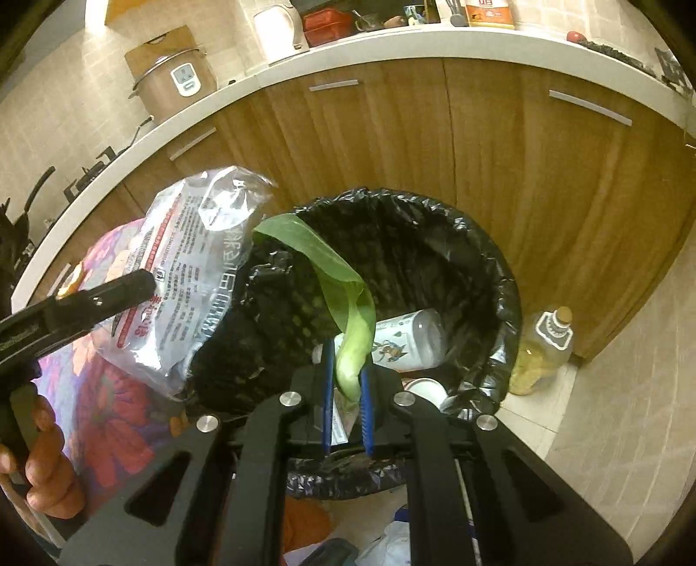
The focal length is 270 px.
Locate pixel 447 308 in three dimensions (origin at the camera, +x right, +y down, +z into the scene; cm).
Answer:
(9.7, 2.5, 24.8)

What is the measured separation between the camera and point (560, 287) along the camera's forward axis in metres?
0.47

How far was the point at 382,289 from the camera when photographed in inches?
12.91

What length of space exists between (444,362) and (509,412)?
1.816 feet

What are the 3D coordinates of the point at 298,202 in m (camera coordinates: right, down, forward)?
(-0.167, -0.275, 0.875)

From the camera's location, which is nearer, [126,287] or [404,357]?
[126,287]

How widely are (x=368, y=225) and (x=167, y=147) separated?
22.22 inches

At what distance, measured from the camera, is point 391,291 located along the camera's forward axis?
325mm

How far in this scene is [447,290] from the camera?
0.23 m

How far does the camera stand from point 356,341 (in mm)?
109

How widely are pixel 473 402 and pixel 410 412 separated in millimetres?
67

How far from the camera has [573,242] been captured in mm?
378

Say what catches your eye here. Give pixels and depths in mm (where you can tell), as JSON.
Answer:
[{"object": "open bin", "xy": [491, 261], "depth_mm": 167}, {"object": "plastic bottle", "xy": [409, 335], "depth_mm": 274}, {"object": "wrapper", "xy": [187, 270]}, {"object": "yellow oil bottle", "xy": [543, 348], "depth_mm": 461}, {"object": "green vegetable leaf", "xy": [322, 265]}, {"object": "white cup", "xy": [429, 389], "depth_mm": 250}]

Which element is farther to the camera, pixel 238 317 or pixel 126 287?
pixel 238 317

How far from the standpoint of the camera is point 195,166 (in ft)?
1.84

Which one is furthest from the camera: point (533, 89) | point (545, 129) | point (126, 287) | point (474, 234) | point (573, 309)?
point (573, 309)

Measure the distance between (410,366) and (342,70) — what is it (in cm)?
55.0

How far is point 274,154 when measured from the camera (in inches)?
28.70
